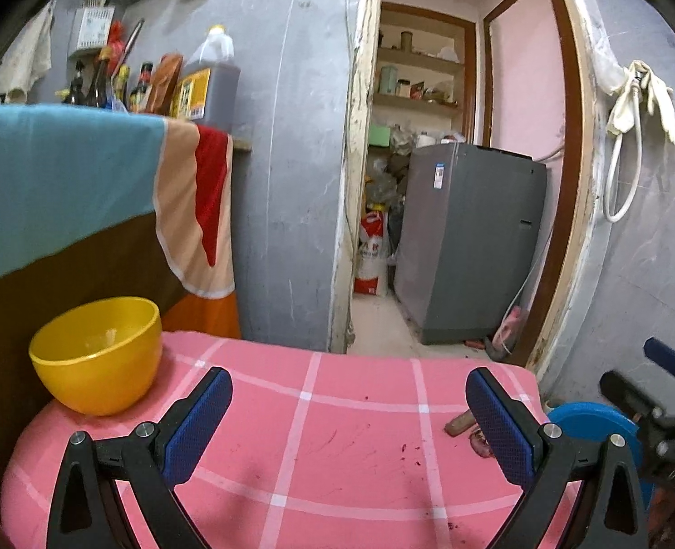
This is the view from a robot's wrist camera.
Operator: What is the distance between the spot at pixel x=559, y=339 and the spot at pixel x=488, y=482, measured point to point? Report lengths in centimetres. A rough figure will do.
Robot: ~85cm
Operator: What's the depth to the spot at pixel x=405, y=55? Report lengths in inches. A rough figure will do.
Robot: ~56in
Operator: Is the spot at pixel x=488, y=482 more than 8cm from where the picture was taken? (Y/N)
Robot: Y
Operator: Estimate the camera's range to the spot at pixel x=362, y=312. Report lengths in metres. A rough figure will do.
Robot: ~1.40m
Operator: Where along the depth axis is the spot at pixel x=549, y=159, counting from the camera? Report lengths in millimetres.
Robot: ~868mm
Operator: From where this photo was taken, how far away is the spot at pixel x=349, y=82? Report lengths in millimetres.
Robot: ~496mm
